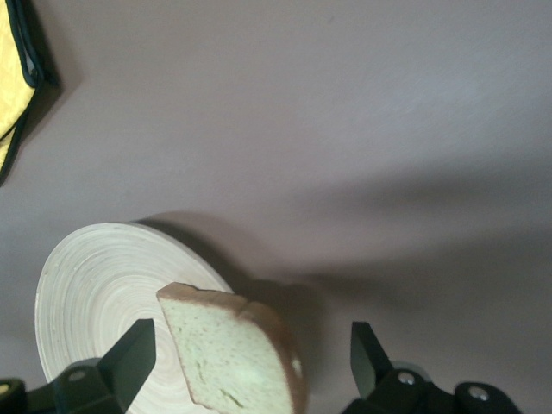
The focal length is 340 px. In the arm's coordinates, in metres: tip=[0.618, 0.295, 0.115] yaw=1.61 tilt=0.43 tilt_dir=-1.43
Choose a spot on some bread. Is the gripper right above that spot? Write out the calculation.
Bread: pixel (240, 362)
Where the gripper would land: (324, 260)
Error right in the image: about -0.048 m
Error up in the image: about -0.068 m
Image right, in the arm's axes = (cos(yaw), sin(yaw)) = (cos(1.61), sin(1.61)) = (-0.039, 0.999)
Image up, in the arm's axes = (-sin(yaw), cos(yaw)) = (-0.999, -0.039)
Move = error right * image right + error up * image up = -0.048 * (-0.039, 0.999) + (-0.068) * (-0.999, -0.039) = (0.070, -0.045) m
New position = tip + move = (0.618, 0.295) + (0.070, -0.045) = (0.688, 0.250) m
Length of the move = sqrt(0.070^2 + (-0.045)^2) = 0.083 m
Lined up (within 0.02 m)? 0.083 >= 0.02, so no
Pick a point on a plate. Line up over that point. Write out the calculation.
Plate: pixel (102, 276)
Where the gripper would land: (324, 260)
Error right in the image: about -0.236 m
Error up in the image: about -0.040 m
Image right, in the arm's axes = (cos(yaw), sin(yaw)) = (cos(1.61), sin(1.61)) = (-0.039, 0.999)
Image up, in the arm's axes = (-sin(yaw), cos(yaw)) = (-0.999, -0.039)
Move = error right * image right + error up * image up = -0.236 * (-0.039, 0.999) + (-0.040) * (-0.999, -0.039) = (0.049, -0.234) m
New position = tip + move = (0.618, 0.295) + (0.049, -0.234) = (0.667, 0.061) m
Length of the move = sqrt(0.049^2 + (-0.234)^2) = 0.239 m
Lined up before the move (within 0.02 m)? 0.239 >= 0.02, so no
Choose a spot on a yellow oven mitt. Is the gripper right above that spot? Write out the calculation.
Yellow oven mitt: pixel (23, 73)
Where the gripper would land: (324, 260)
Error right in the image: about -0.308 m
Error up in the image: about 0.170 m
Image right, in the arm's axes = (cos(yaw), sin(yaw)) = (cos(1.61), sin(1.61)) = (-0.039, 0.999)
Image up, in the arm's axes = (-sin(yaw), cos(yaw)) = (-0.999, -0.039)
Move = error right * image right + error up * image up = -0.308 * (-0.039, 0.999) + 0.170 * (-0.999, -0.039) = (-0.158, -0.314) m
New position = tip + move = (0.618, 0.295) + (-0.158, -0.314) = (0.460, -0.019) m
Length of the move = sqrt((-0.158)^2 + (-0.314)^2) = 0.352 m
Lined up (within 0.02 m)? 0.352 >= 0.02, so no
